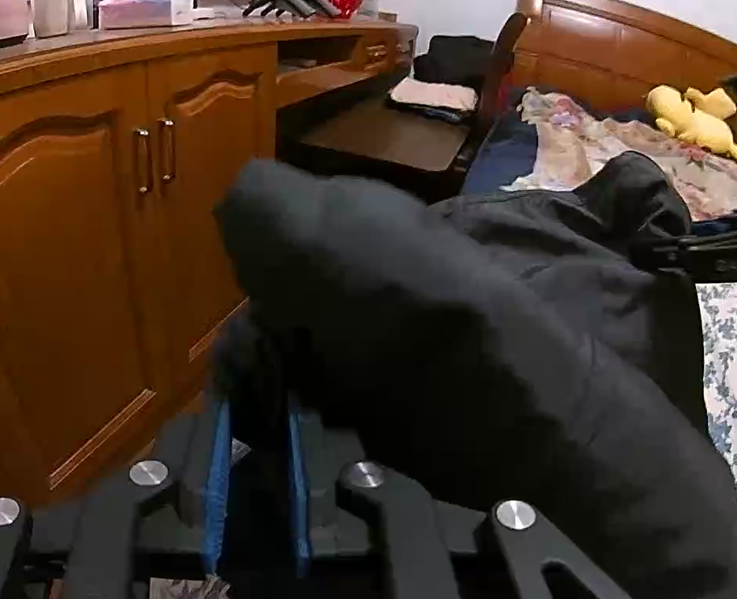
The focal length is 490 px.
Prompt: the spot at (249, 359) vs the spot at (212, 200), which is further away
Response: the spot at (212, 200)

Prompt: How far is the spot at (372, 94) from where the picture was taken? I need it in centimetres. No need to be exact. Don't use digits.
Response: one hundred fifty-five centimetres

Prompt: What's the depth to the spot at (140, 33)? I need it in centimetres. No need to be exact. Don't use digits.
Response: fifty-five centimetres

